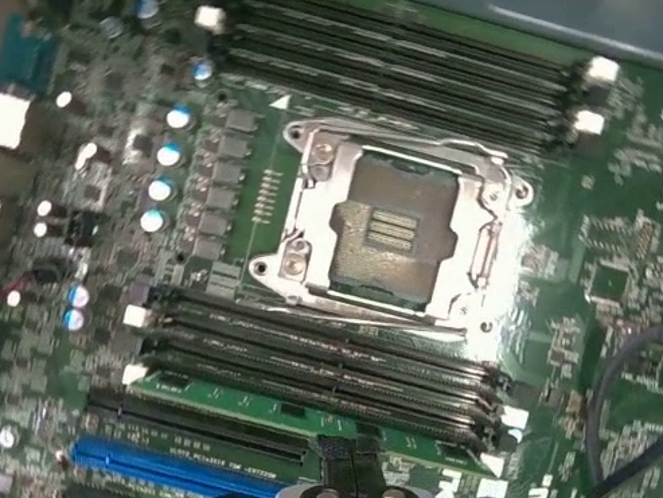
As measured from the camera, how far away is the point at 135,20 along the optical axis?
0.212m

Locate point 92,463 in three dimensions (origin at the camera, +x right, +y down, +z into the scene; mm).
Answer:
(-94, 84, 204)

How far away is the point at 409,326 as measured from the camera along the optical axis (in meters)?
0.214

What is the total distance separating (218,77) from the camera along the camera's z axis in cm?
21.3

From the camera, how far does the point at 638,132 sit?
8.59 inches

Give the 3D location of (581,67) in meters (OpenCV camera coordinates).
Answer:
(0.096, -0.069, 0.204)

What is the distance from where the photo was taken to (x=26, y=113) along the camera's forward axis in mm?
183

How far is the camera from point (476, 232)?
0.212 meters

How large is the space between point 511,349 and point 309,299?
3.36 inches

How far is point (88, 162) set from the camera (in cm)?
21.0

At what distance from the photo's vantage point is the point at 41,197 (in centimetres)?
21.1

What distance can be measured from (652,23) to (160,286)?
0.672ft

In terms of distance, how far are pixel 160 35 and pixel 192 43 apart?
0.025m

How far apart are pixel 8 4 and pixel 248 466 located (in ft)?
0.657
